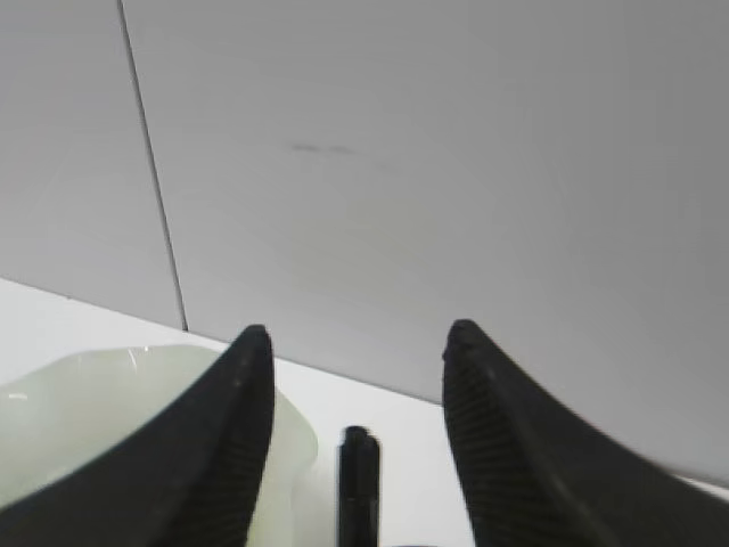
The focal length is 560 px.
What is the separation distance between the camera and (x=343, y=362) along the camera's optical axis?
45.0cm

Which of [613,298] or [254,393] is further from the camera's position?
[613,298]

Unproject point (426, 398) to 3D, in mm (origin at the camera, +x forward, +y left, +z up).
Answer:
(423, -45, -110)

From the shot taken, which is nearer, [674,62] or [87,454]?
[674,62]

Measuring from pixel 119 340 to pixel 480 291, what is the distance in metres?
0.32

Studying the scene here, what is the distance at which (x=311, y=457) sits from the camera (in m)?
0.35

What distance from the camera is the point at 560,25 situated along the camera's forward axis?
0.27 metres

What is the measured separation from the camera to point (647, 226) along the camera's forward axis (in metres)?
0.31

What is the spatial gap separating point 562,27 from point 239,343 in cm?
24.2

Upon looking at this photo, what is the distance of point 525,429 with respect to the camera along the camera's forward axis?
0.08 meters

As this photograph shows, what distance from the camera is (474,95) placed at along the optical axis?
307 millimetres

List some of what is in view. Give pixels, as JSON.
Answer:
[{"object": "black pen", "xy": [359, 490]}]

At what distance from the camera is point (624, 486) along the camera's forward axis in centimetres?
6.6

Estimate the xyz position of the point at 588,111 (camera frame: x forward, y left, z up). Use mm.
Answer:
(289, -114, 73)

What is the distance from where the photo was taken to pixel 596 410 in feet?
1.22

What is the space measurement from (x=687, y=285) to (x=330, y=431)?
23.9 cm

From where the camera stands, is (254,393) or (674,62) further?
(674,62)

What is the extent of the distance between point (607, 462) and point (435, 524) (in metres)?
0.27
